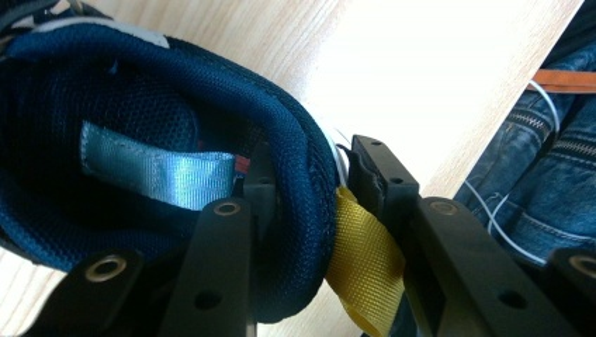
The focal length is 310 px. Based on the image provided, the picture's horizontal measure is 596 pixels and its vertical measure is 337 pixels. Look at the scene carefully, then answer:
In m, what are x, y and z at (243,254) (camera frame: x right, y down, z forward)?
(-0.011, 0.018, 0.062)

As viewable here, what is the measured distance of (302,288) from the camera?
7.9cm

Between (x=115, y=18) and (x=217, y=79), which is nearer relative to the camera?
(x=217, y=79)

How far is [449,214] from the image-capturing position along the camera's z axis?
0.07 meters

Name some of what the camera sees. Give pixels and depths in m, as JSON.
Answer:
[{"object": "shoe", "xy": [142, 106], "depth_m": 0.097}]

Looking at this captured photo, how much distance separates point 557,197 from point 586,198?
1.5 cm

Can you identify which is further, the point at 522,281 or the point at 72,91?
the point at 72,91

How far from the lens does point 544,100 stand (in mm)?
223

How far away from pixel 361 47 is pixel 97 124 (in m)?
0.14

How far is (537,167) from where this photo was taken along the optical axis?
21.7 cm

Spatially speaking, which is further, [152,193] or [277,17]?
[277,17]

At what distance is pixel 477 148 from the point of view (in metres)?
0.20

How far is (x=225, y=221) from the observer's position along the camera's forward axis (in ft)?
0.24

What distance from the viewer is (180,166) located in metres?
0.10

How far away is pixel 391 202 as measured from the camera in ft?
0.27

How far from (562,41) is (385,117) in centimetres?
17.0

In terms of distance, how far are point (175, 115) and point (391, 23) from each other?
142mm

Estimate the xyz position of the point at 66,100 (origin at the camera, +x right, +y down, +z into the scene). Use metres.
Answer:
(-0.071, -0.021, 0.093)
